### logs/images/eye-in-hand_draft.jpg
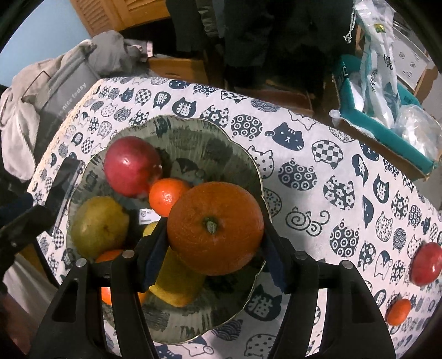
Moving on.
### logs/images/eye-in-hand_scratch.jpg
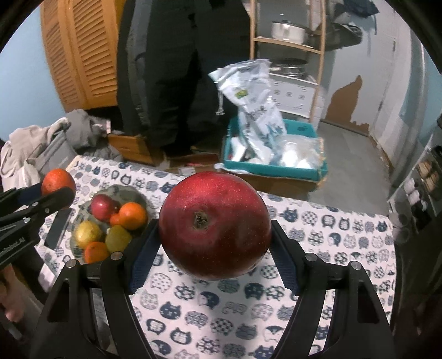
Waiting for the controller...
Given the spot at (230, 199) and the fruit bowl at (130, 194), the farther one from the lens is the fruit bowl at (130, 194).
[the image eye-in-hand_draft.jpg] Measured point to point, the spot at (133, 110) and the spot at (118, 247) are 0.23 m apart.
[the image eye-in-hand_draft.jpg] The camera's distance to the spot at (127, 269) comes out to 0.06 m.
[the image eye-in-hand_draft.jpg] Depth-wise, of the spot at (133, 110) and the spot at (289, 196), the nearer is the spot at (289, 196).
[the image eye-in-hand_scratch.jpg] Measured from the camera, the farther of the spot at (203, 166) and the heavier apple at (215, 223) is the spot at (203, 166).
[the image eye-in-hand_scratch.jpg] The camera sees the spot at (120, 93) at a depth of 0.56 m.
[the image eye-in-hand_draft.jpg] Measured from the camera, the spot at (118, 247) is 0.16 m away.
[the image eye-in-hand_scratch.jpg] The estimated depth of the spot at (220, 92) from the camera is 0.46 m.
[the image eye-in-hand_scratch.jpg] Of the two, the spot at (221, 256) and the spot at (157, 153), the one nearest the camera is the spot at (221, 256).
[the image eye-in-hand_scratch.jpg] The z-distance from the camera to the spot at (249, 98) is 0.48 m.
